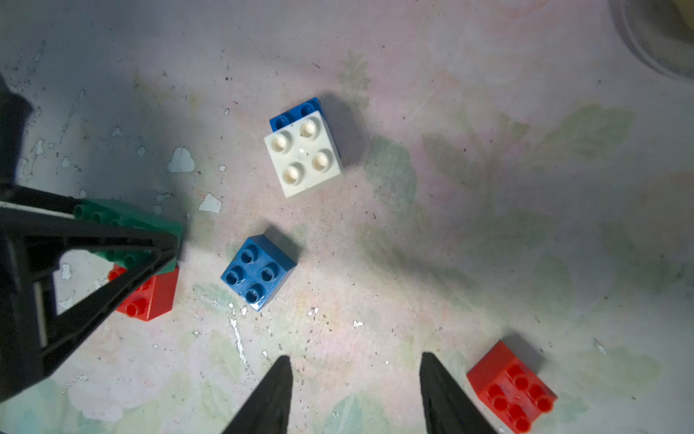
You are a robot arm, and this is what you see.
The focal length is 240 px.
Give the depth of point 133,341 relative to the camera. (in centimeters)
18.7 centimeters

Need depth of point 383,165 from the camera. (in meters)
0.160 meters

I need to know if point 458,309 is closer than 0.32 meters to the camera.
yes

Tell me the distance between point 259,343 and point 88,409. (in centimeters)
15.6 centimeters

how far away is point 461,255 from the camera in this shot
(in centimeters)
15.8 centimeters

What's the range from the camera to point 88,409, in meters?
0.195 meters

